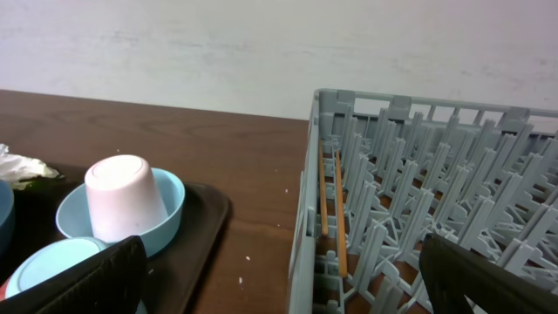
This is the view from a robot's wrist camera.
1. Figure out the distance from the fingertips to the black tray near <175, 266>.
22.1 centimetres
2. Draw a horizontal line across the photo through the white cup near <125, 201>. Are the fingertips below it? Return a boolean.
true
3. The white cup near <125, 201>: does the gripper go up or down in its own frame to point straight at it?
down
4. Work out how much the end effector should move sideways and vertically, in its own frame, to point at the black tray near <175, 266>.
left: 10.0 centimetres, then down: 14.4 centimetres
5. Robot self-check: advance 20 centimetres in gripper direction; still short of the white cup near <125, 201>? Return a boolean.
false
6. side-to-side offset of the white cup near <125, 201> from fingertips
left: 13.6 centimetres
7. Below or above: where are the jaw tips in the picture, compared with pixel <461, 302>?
above
